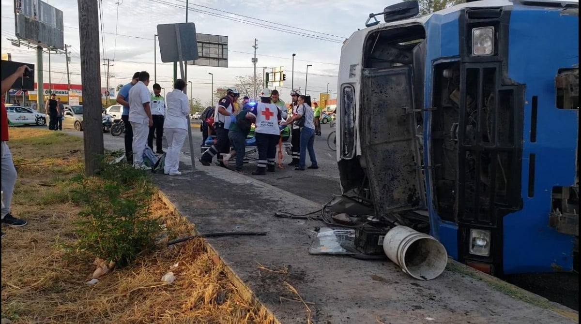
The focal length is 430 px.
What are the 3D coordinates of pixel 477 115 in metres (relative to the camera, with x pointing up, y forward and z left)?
(0.33, 3.02, -1.33)

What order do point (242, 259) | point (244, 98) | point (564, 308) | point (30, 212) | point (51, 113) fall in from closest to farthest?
point (564, 308), point (242, 259), point (30, 212), point (244, 98), point (51, 113)

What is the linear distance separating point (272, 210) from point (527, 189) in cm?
271

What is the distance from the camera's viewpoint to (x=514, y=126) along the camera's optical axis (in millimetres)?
2869

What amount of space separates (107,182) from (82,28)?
2.87m

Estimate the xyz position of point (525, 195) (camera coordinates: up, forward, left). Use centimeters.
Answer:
(-23, 287, -158)

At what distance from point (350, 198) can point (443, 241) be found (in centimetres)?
145

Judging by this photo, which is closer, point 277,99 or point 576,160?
point 576,160

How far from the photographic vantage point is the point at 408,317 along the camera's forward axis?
237cm

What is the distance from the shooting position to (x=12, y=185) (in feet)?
14.1

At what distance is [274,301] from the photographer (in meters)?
2.51

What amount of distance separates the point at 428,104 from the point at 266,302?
195 centimetres

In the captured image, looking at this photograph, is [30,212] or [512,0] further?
[30,212]

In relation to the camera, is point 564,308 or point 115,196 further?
point 115,196

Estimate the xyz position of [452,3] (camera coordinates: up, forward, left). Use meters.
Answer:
(5.79, 15.53, -5.93)

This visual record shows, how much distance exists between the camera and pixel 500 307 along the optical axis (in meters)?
2.54

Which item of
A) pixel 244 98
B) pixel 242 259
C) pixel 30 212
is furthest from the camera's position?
pixel 244 98

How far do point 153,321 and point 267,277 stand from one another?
76 cm

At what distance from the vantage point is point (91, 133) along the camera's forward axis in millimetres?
6758

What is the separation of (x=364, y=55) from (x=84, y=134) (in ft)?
16.0

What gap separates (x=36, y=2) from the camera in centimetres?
4250

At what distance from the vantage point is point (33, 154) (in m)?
10.0

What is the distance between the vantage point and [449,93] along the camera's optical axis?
11.0ft
